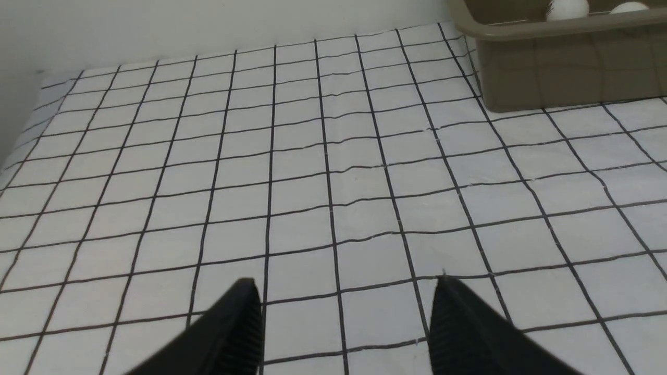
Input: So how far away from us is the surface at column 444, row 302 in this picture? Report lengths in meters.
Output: The surface at column 444, row 302 appears at a camera distance of 0.105 m.
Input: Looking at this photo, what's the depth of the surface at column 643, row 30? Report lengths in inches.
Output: The distance from the camera to the surface at column 643, row 30 is 13.4 in.
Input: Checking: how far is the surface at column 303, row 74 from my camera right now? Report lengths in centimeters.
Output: In this image, the depth of the surface at column 303, row 74 is roughly 50.9 cm.
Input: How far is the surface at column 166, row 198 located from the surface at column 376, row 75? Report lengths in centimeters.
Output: The straight-line distance between the surface at column 166, row 198 and the surface at column 376, row 75 is 24.3 cm.
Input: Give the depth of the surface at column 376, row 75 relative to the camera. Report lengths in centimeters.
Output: The range from the camera to the surface at column 376, row 75 is 48.8 cm.
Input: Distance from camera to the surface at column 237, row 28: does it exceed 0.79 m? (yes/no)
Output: no
